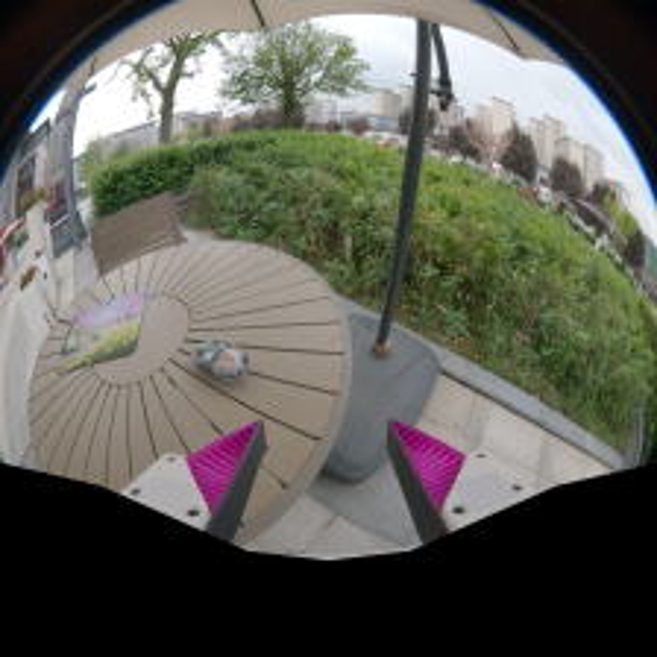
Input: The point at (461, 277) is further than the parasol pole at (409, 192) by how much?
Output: ~0.73 m
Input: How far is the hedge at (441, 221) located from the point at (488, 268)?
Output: ~0.42 m
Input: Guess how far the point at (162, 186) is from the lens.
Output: ~2.62 m
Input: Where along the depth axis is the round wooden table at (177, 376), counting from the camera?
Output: ~0.35 m
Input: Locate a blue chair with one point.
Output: can't see any blue chair
